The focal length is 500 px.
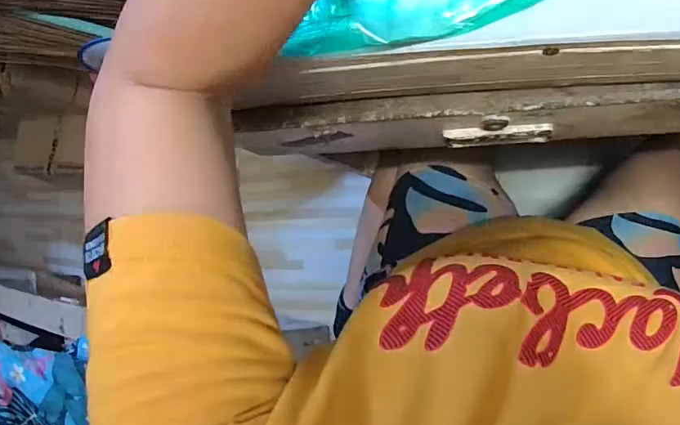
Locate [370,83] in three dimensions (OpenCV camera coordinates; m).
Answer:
(0.019, -0.084, 0.323)

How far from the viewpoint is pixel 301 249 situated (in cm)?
112.7

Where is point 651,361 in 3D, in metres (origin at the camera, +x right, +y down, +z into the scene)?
(0.158, 0.087, 0.222)

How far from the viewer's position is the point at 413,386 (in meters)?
0.214

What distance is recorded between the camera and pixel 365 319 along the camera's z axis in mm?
261

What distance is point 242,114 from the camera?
0.400 metres

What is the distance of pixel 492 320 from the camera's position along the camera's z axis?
24.1 cm

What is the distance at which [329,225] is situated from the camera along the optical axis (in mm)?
1099

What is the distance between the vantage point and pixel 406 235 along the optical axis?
0.592 metres

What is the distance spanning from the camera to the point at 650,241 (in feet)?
1.644

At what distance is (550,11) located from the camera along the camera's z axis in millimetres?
237
